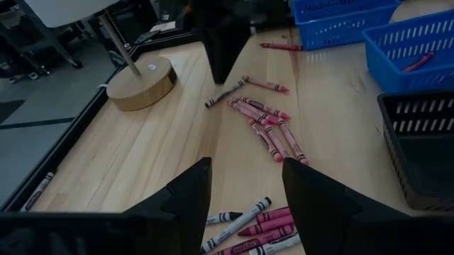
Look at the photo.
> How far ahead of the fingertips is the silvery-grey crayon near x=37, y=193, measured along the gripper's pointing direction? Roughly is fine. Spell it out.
Nineteen centimetres.
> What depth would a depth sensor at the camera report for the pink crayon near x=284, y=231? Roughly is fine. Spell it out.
Twenty-one centimetres.
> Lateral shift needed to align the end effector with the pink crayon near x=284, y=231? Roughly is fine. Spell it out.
Right four centimetres.
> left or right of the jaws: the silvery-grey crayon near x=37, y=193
Left.
